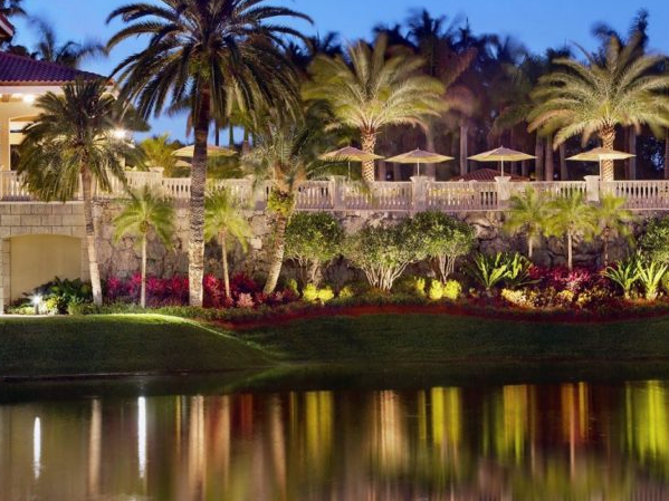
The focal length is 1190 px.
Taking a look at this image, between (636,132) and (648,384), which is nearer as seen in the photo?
(648,384)

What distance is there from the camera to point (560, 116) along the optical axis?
5222 centimetres

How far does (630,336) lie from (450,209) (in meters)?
8.55

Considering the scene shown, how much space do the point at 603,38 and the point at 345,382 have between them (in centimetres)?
3894

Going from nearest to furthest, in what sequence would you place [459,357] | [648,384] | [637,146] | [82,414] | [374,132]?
[82,414], [648,384], [459,357], [374,132], [637,146]

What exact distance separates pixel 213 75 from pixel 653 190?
16981 millimetres

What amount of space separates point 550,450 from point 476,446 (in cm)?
117

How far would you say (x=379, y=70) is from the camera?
165ft

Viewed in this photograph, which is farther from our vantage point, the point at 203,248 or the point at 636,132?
the point at 636,132

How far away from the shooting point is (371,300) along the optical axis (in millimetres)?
36899

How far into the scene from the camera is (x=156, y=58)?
3495cm

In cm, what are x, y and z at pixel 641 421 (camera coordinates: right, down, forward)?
(561, 312, 2169)

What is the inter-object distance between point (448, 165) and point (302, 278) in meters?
33.7

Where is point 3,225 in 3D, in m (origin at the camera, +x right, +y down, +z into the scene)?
(-10.59, -0.79, 38.10)

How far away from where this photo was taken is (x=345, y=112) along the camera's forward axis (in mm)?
50283

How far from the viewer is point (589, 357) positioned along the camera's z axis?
114 feet

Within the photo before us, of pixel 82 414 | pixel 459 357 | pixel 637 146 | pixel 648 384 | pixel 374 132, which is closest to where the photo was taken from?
pixel 82 414

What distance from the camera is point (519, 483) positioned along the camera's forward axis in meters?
16.1

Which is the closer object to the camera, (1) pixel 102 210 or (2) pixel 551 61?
(1) pixel 102 210

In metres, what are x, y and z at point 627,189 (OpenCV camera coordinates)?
(10.40, -2.18, 42.08)

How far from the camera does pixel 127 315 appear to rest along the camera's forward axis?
33452 millimetres

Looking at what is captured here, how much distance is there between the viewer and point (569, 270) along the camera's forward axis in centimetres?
3943

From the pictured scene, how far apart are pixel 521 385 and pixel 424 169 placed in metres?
44.8
